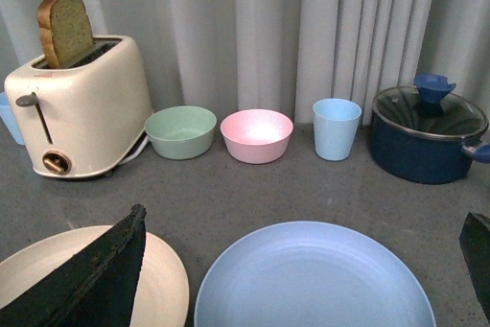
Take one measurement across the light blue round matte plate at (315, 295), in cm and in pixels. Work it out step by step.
Actual span ~ 22.3 cm
Opposite edges: (198, 292), (424, 292)
Span in the image = 424 - 198 = 226 px
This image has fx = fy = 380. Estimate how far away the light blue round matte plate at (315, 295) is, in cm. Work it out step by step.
Depth = focal length * actual span / span in the image = 380 * 22.3 / 226 = 37.5 cm
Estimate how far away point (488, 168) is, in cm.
60.4
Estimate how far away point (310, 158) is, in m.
0.624
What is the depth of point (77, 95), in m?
0.492
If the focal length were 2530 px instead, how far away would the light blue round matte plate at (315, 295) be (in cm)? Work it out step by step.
Depth = focal length * actual span / span in the image = 2530 * 22.3 / 226 = 249.6 cm
